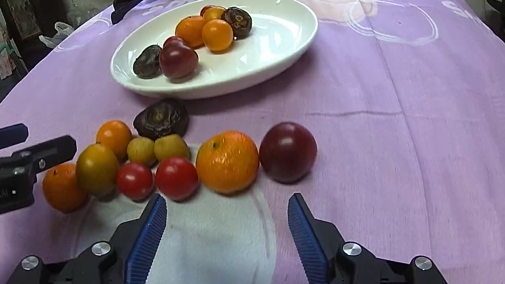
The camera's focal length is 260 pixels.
What's the range from the camera to the red tomato @ (176,178)?
166 millimeters
From the camera, how far is the dark red plum @ (288,152)?
155 millimeters
Looking at the dark red plum @ (288,152), how wide is it?
37 millimeters
The orange @ (63,185) or the white plate @ (269,45): which one is farther away from the camera?
the white plate
